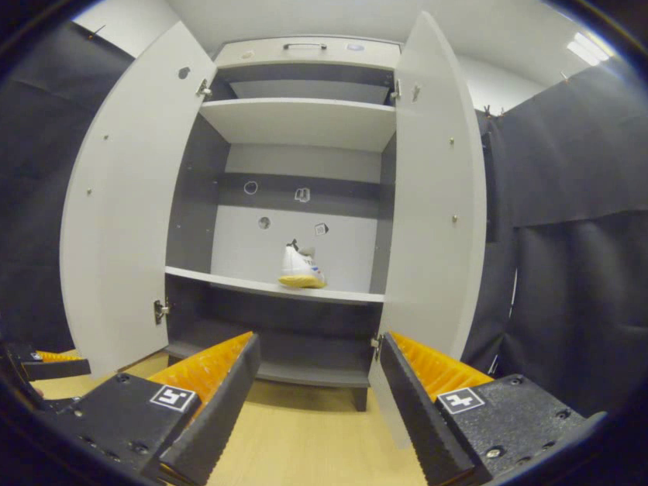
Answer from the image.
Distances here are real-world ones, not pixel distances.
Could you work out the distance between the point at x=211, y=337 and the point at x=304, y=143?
70 centimeters.
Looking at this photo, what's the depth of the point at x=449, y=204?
25 centimeters.
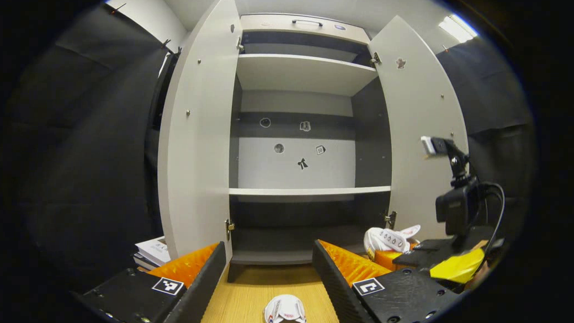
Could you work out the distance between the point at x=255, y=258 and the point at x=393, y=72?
71 centimeters.
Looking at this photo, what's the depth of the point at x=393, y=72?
39 centimeters.
